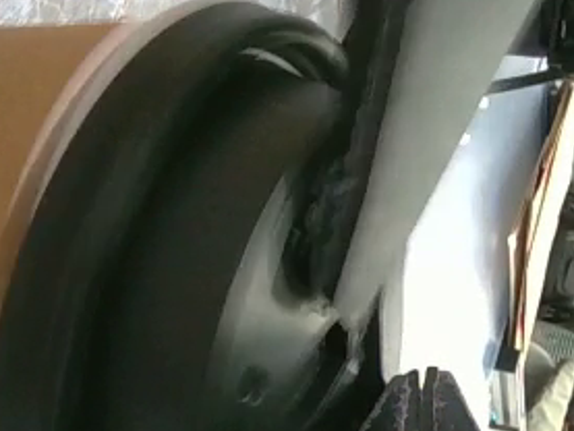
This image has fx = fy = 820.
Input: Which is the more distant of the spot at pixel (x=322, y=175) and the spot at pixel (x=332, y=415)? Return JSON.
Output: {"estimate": "spot at pixel (x=332, y=415)"}
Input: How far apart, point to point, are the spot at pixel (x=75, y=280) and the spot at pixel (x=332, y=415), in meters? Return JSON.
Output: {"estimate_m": 0.051}
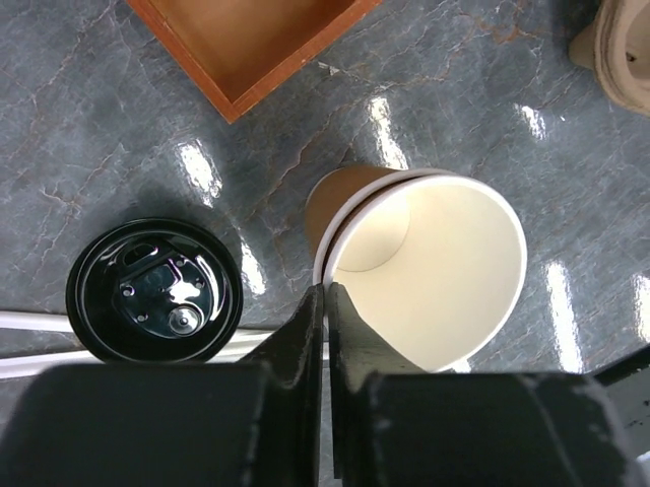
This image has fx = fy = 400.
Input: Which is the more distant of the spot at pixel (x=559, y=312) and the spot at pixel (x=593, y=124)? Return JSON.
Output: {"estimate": "spot at pixel (x=559, y=312)"}
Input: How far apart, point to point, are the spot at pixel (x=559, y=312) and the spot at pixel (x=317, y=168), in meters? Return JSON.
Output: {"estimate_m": 0.234}
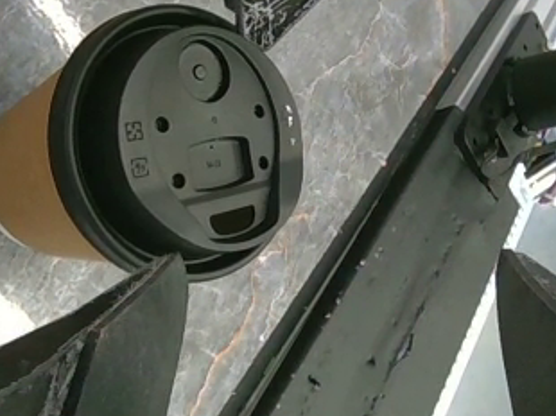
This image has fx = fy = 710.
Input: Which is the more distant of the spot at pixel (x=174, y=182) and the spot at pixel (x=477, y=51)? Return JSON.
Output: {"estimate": "spot at pixel (x=477, y=51)"}
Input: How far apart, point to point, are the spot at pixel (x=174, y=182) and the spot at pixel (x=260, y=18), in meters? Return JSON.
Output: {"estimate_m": 0.058}
